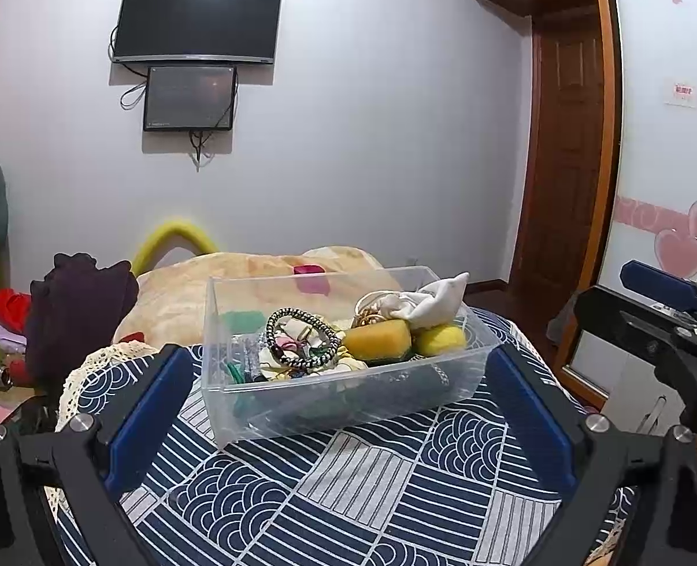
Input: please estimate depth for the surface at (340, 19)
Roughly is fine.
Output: The depth is 119 cm.
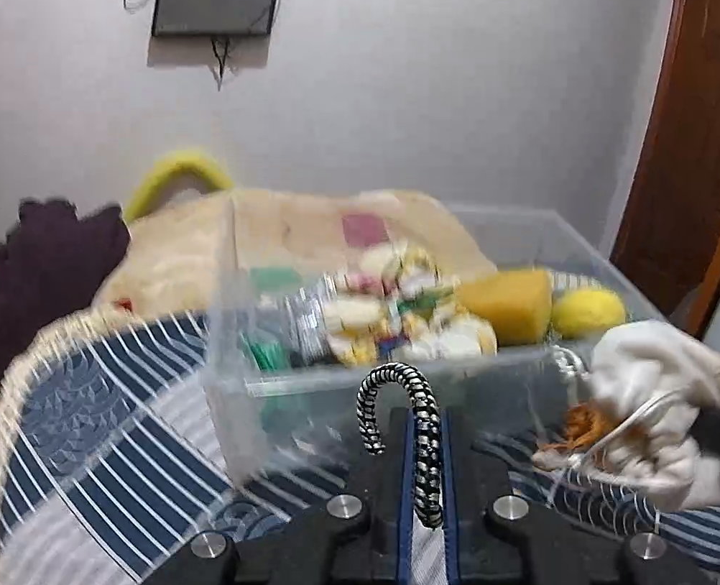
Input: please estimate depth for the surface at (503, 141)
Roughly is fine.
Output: The depth is 146 cm.
